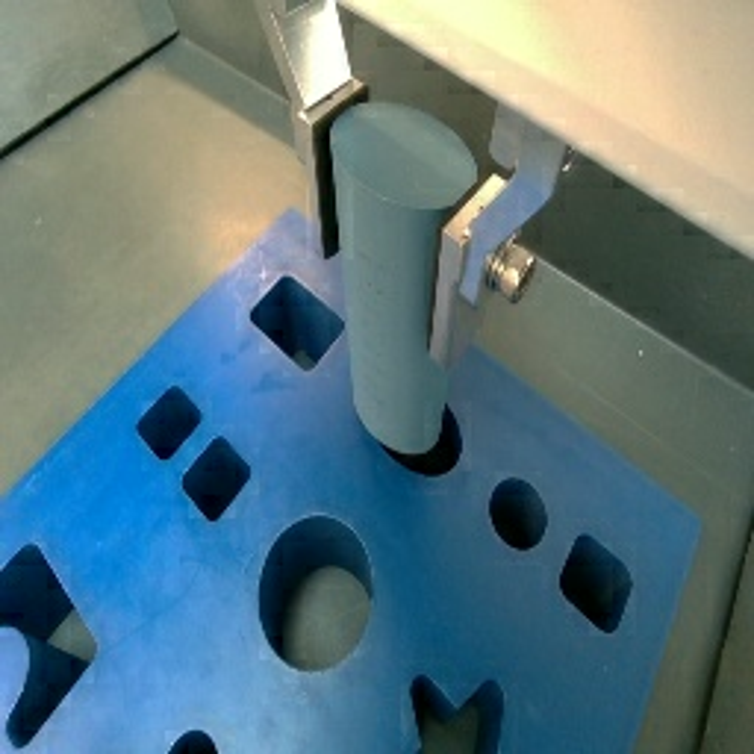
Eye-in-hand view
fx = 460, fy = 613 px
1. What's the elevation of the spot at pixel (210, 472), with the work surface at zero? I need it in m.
0.039
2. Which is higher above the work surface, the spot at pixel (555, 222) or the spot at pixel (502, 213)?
spot at pixel (502, 213)
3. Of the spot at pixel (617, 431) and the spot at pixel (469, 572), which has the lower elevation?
spot at pixel (617, 431)
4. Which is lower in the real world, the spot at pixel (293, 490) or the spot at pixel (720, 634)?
spot at pixel (720, 634)
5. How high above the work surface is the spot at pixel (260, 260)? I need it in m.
0.051
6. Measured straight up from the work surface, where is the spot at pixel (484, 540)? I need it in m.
0.050
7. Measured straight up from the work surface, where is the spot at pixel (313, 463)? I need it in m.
0.050
